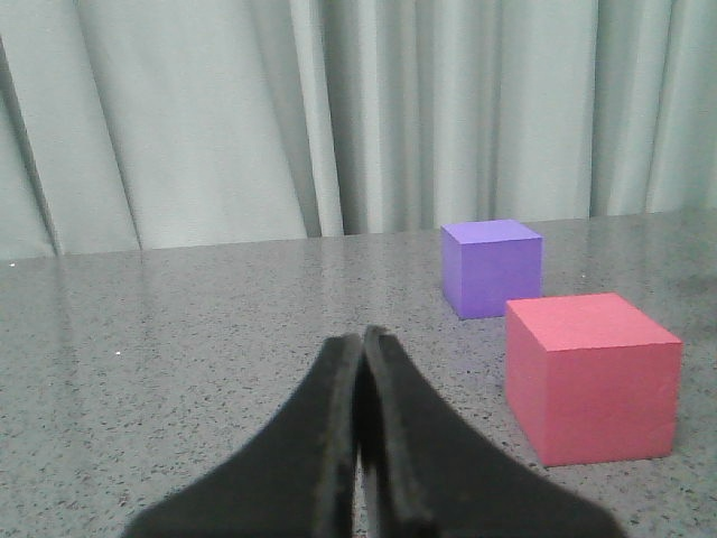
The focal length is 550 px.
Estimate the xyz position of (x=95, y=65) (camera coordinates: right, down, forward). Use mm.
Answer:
(-293, -199, 617)

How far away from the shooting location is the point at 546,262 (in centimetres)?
53.2

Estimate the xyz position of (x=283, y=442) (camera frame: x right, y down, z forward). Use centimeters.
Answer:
(-1.0, 2.5, 7.1)

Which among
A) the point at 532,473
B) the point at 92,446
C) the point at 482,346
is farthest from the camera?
the point at 482,346

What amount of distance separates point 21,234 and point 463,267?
0.53m

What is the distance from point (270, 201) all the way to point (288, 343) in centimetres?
30.1

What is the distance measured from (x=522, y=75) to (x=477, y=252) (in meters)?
0.34

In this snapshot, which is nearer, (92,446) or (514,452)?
(514,452)

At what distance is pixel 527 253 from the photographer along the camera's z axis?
404 millimetres

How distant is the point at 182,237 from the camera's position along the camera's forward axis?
67.1 centimetres

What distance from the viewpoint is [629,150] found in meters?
0.67

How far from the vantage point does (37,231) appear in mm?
649

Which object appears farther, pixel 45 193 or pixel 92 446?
pixel 45 193

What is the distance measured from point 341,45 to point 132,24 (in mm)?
229

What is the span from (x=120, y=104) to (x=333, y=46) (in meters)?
0.25

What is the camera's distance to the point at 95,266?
609 millimetres

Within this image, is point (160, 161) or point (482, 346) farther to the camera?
point (160, 161)

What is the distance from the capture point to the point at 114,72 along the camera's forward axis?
61.9cm

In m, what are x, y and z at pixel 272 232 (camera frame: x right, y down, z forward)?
(-0.106, -0.014, 0.673)

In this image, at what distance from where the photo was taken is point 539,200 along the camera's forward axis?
688 millimetres

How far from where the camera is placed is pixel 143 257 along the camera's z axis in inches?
24.88

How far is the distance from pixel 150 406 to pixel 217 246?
352 millimetres

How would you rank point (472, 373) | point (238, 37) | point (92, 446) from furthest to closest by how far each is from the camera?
point (238, 37), point (472, 373), point (92, 446)
